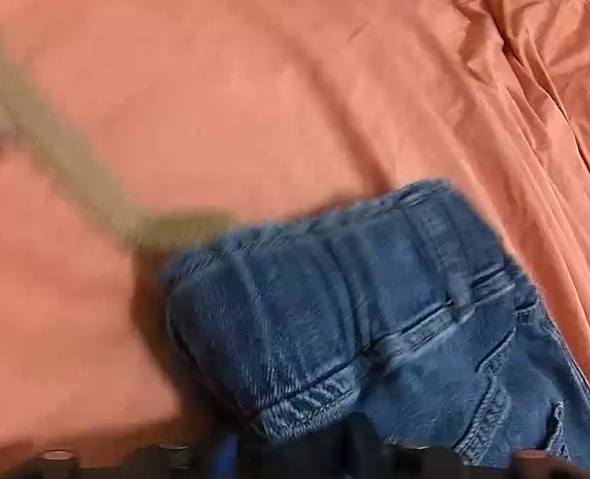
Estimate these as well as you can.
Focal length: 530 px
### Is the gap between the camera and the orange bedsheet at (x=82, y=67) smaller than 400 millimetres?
yes

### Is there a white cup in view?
no

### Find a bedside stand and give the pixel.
bedside stand not visible

